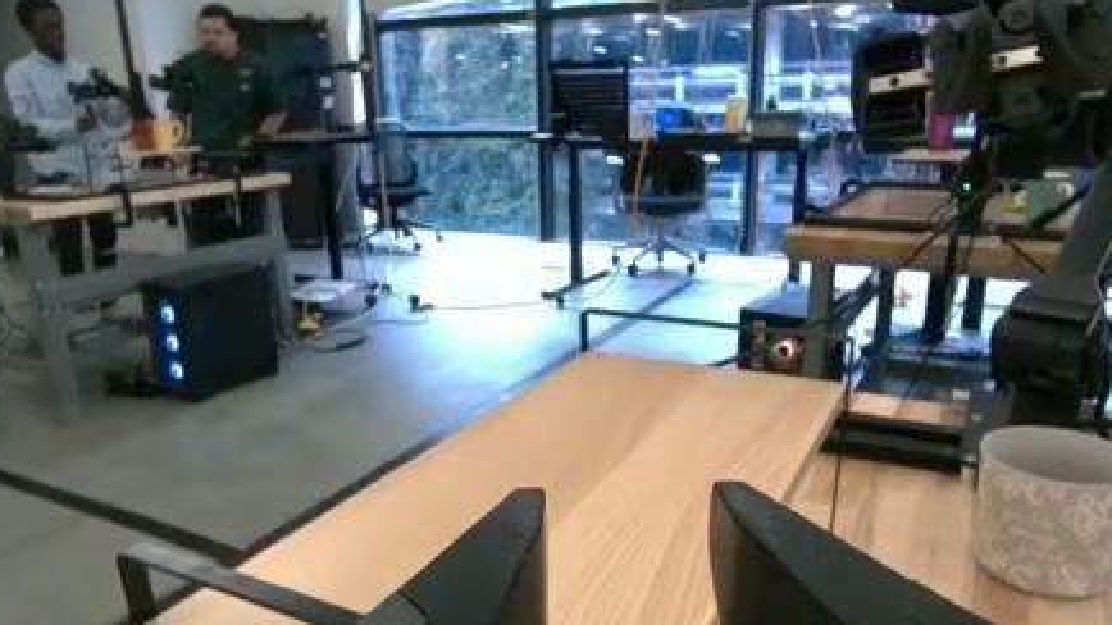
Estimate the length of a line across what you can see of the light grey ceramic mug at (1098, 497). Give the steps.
Real size ≈ 10.7 cm
Opposite edges: (1086, 595), (1105, 442)
Size in the image = √((1105 − 1086)² + (595 − 442)²) = 154 px
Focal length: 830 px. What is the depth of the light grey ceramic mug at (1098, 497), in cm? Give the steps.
Depth = focal length × real size ÷ size in the image = 830 × 10.7 ÷ 154 = 57.7 cm
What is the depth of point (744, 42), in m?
4.20
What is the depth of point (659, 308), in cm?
409.6
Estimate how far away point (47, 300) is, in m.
2.97
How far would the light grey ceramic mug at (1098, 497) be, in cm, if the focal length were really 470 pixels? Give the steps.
Depth = focal length × real size ÷ size in the image = 470 × 10.7 ÷ 154 = 32.7 cm
